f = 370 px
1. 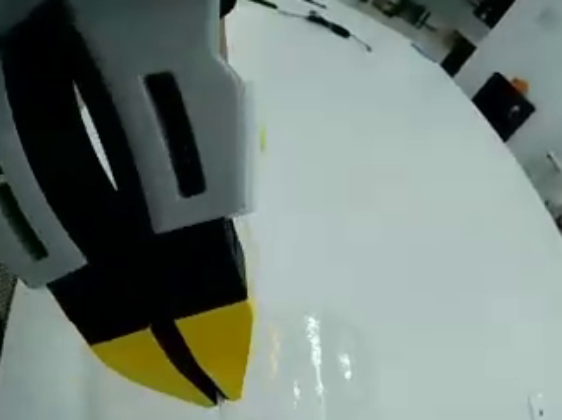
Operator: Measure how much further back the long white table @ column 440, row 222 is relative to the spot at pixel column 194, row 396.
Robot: Approx. 400 millimetres
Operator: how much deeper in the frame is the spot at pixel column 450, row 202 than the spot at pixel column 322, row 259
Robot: Approx. 226 millimetres
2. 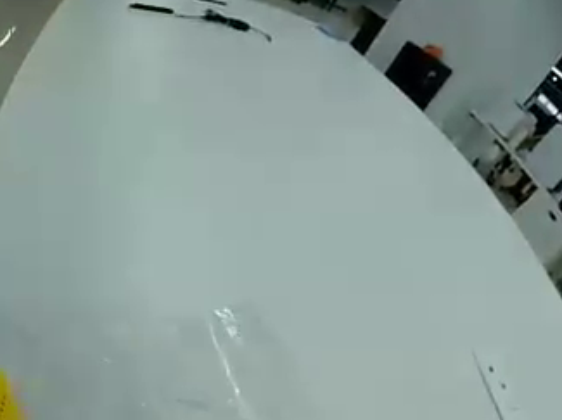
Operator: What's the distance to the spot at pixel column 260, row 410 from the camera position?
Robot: Approx. 253 millimetres
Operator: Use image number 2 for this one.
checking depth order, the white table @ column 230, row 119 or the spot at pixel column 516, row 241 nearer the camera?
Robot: The white table @ column 230, row 119
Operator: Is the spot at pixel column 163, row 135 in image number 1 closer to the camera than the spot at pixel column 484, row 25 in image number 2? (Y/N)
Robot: Y
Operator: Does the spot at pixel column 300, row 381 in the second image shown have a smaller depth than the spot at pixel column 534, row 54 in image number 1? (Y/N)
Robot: Y
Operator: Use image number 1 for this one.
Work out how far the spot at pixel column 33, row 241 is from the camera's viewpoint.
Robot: Approx. 81 millimetres
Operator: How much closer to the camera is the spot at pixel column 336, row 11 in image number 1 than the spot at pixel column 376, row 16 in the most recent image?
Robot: 1561 millimetres
